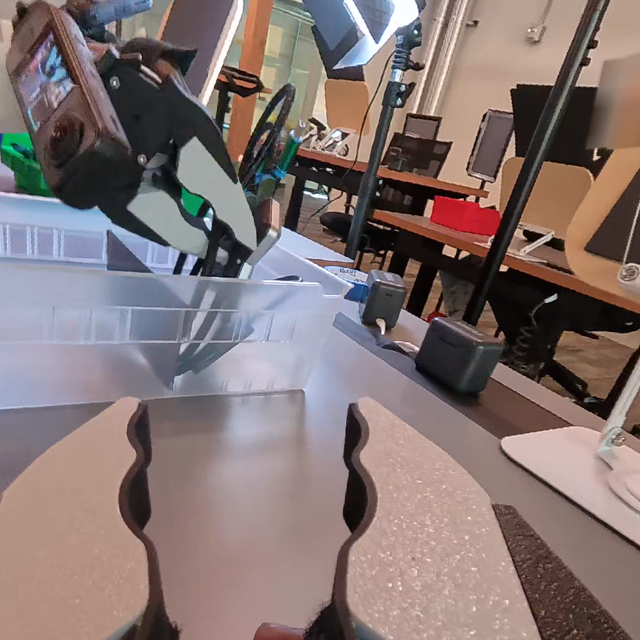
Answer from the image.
- Seen from the camera, which is farther off, the spot at pixel [504, 119] or the spot at pixel [403, 88]?
- The spot at pixel [504, 119]
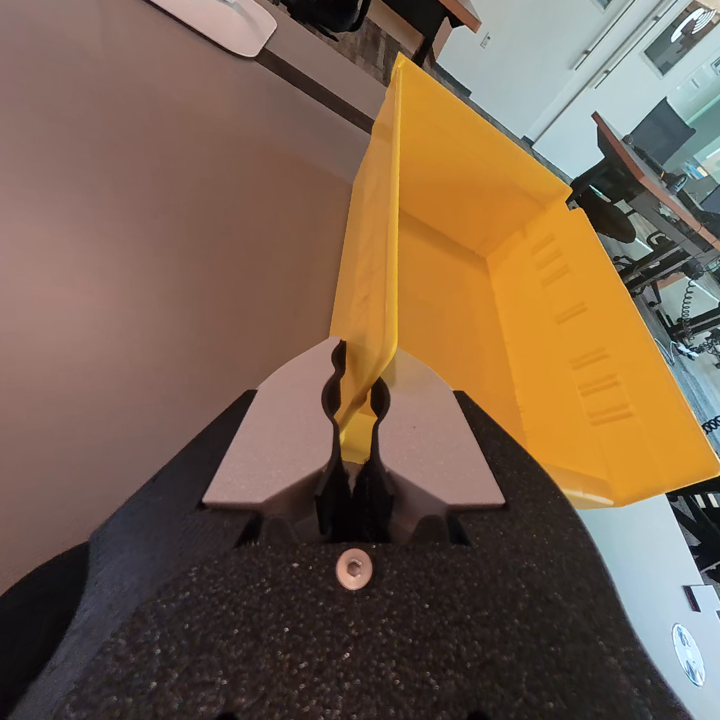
- Seen from the camera, which is farther off, the spot at pixel [100, 173] or the spot at pixel [461, 78]?
- The spot at pixel [461, 78]
